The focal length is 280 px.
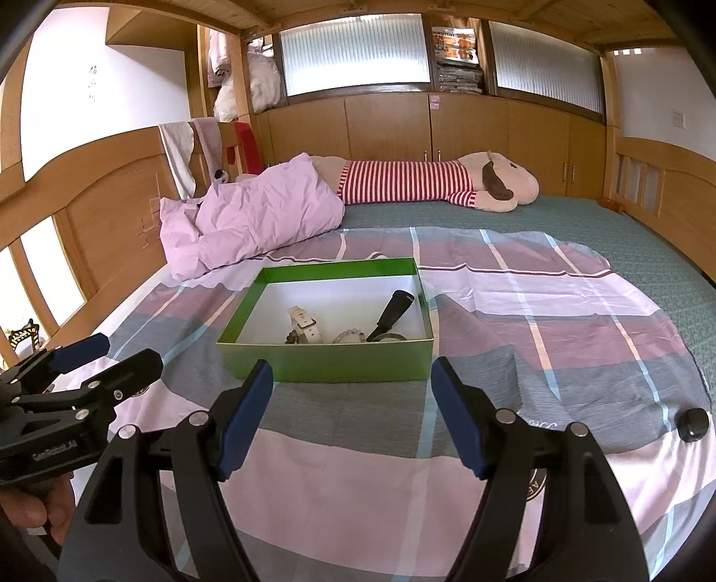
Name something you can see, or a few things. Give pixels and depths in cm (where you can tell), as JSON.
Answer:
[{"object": "green box", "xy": [328, 360], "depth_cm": 32.0}, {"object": "pale pink bracelet", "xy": [350, 336]}, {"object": "white watch", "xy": [304, 325], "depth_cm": 36.7}, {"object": "black watch strap", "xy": [392, 314], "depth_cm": 42.8}]

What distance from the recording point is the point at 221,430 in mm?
70

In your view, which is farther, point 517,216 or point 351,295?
point 517,216

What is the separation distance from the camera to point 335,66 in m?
1.008

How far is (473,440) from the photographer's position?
0.231ft

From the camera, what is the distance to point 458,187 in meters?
0.936

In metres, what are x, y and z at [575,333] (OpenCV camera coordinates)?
(0.367, 0.069, 0.344)

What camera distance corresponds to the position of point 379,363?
318 millimetres

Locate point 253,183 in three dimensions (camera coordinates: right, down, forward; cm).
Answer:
(-31.3, -33.9, 77.5)

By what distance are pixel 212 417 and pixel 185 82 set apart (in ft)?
10.499

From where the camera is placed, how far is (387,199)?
1018 mm

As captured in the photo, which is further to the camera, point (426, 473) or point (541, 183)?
point (541, 183)

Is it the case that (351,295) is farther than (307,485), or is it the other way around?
(351,295)

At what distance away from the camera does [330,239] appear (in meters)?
0.758

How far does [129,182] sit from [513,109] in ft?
5.000

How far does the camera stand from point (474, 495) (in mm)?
193

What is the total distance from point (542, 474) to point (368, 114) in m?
1.332

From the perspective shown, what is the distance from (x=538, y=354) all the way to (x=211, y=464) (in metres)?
0.415
